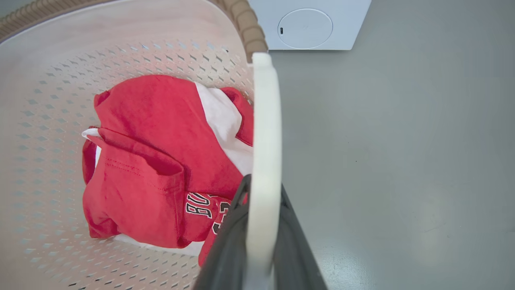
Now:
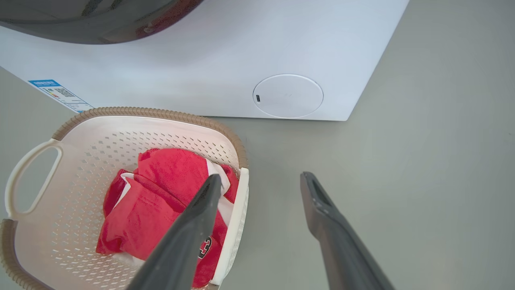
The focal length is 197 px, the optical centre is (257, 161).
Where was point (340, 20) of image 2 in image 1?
out of view
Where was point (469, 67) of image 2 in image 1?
out of view
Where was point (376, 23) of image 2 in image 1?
out of view
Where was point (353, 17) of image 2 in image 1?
out of view
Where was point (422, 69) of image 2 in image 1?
out of view
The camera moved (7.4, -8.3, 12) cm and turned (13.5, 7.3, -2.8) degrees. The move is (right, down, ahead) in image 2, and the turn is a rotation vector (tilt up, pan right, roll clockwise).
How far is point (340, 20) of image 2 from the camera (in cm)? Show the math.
Match in image 1: out of view, so can't triangulate
Estimated depth: about 20.1 cm
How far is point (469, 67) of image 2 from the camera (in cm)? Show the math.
Match in image 1: out of view, so can't triangulate
Estimated depth: about 36.8 cm
